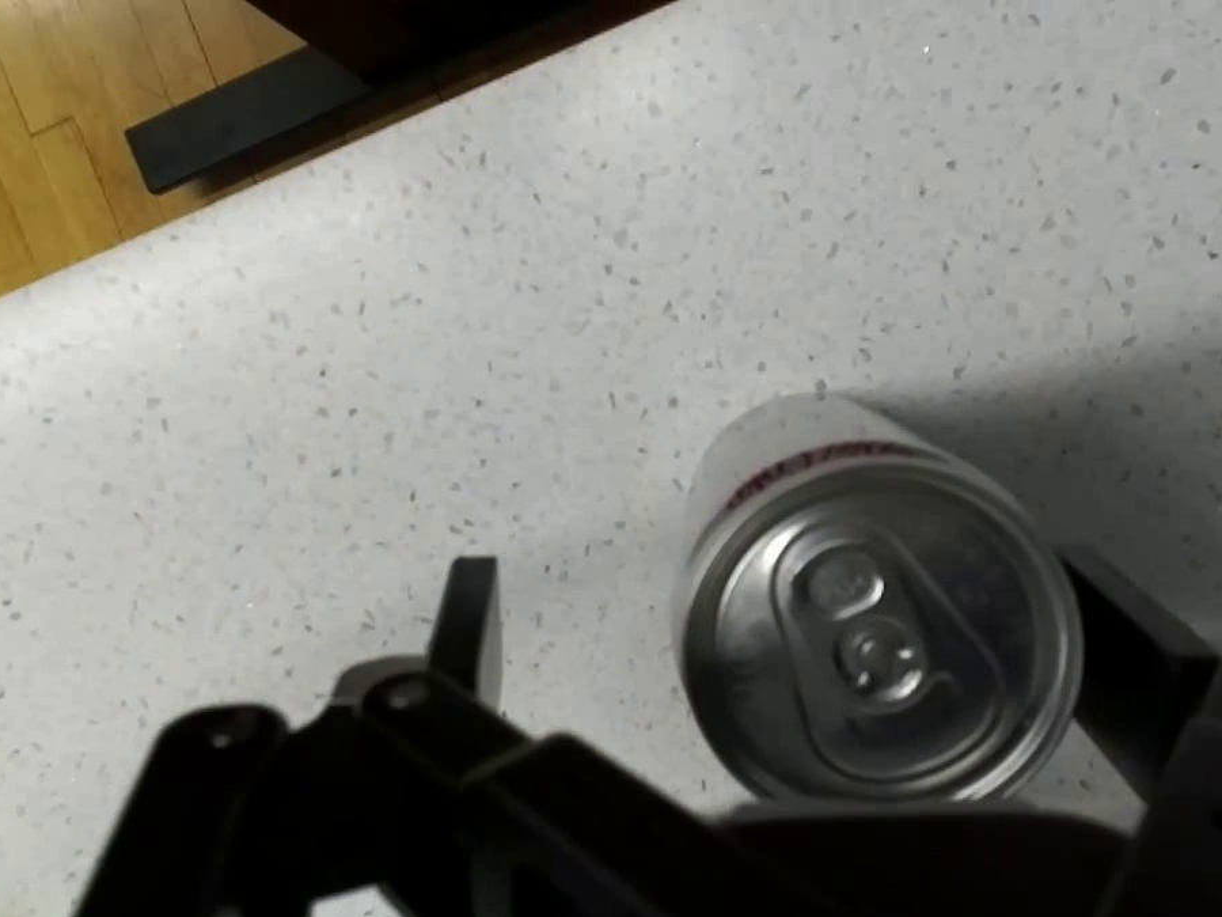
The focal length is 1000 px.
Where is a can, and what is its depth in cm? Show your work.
Location: (876, 606)
Edge pixels: (676, 587), (1077, 611)
Span in the image = √((1077 − 676)² + (611 − 587)²) = 402 px
True span ≈ 5.6 cm
Distance from the camera = focal length × true span ÷ span in the image = 1000 × 5.6 ÷ 402 = 13.9 cm
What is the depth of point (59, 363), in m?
0.256
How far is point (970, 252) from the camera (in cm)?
23.0
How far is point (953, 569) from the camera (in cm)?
14.0
